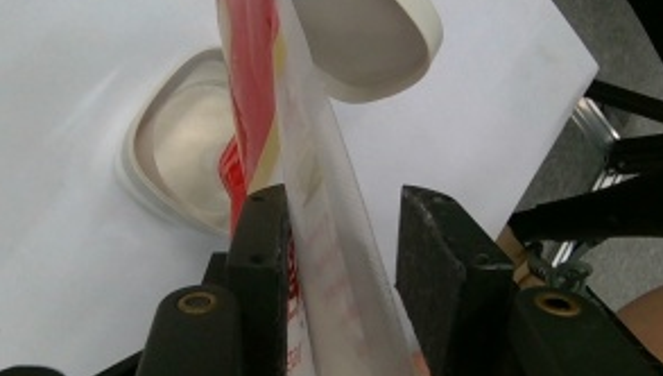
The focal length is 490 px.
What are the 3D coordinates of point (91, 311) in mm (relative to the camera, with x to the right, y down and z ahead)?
(-142, 73, 276)

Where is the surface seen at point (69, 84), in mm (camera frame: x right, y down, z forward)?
(-152, -60, 277)

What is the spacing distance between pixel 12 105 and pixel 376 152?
0.237 meters

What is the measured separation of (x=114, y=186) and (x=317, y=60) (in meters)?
0.149

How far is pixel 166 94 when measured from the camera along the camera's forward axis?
8.40 inches

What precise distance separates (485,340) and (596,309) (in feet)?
0.056

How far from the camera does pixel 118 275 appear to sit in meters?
0.284

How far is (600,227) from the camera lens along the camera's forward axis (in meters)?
0.565

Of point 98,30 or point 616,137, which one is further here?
point 616,137

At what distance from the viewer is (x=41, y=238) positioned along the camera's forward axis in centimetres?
26.6

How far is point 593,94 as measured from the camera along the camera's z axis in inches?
57.05

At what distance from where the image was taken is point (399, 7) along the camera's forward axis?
17.0 cm

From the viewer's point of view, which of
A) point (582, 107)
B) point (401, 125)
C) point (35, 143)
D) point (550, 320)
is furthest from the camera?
point (582, 107)

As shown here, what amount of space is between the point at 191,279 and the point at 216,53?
15.0 centimetres

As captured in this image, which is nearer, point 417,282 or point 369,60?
point 417,282

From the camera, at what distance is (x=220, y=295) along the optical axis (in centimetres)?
7.3

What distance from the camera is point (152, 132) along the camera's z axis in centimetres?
21.5

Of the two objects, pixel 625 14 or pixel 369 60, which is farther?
pixel 625 14

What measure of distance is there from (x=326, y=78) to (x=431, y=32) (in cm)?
6.6

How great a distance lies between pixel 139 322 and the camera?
288 millimetres

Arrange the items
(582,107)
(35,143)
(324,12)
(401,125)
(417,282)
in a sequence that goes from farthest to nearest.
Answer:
1. (582,107)
2. (401,125)
3. (35,143)
4. (324,12)
5. (417,282)

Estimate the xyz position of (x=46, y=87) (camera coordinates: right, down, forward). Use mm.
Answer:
(-162, -57, 271)

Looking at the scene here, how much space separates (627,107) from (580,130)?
0.481 feet
